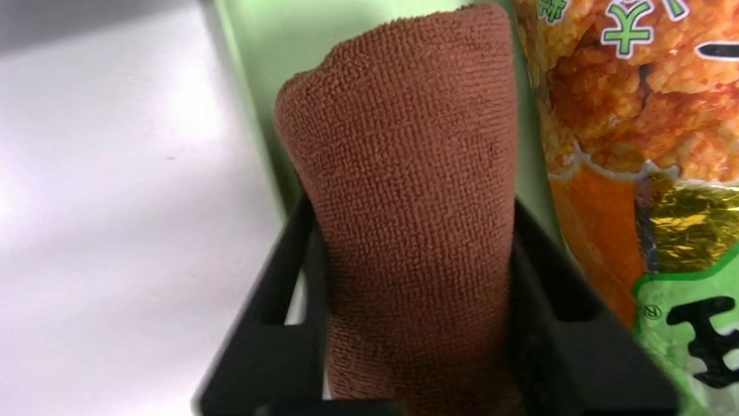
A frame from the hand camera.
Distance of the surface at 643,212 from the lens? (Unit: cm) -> 11.1 centimeters
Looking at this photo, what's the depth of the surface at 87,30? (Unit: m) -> 0.141 meters
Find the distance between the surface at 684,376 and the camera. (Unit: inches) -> 4.4 inches
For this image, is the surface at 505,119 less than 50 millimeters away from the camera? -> no
